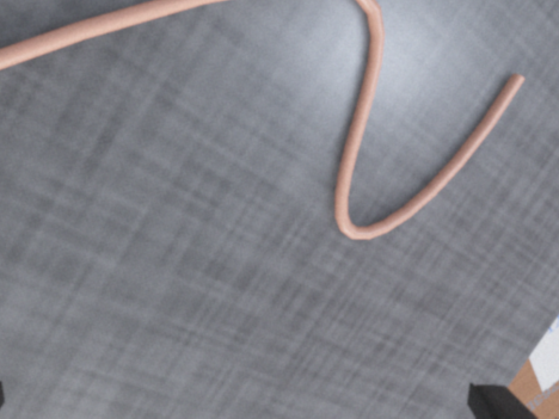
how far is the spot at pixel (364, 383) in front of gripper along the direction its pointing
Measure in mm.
142

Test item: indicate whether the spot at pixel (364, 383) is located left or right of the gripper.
right

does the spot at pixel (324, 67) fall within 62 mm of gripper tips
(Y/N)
N

